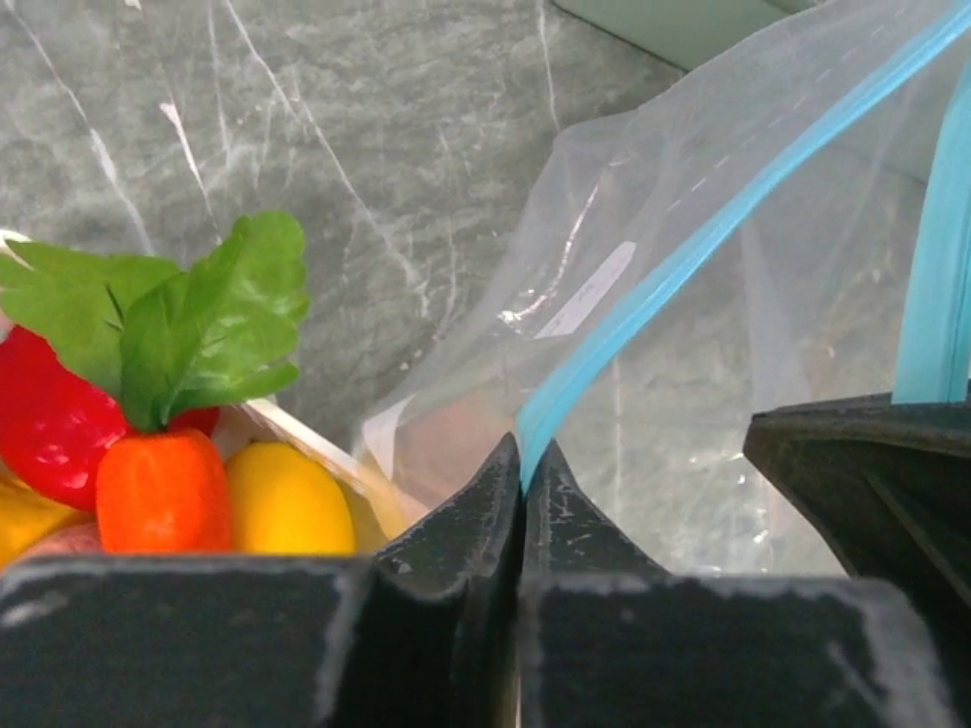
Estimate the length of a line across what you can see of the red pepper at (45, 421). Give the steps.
True size ≈ 4.6 cm
Edges: (7, 467), (82, 380)
Size in pixels = √((82 − 7)² + (467 − 380)²) = 115 px
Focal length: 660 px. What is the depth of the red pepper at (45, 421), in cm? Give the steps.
Depth = focal length × true size ÷ size in pixels = 660 × 4.6 ÷ 115 = 26.4 cm
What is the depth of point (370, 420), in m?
0.35
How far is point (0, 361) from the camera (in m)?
0.27
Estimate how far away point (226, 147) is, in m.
0.36
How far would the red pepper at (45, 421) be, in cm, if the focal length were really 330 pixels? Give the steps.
Depth = focal length × true size ÷ size in pixels = 330 × 4.6 ÷ 115 = 13.2 cm
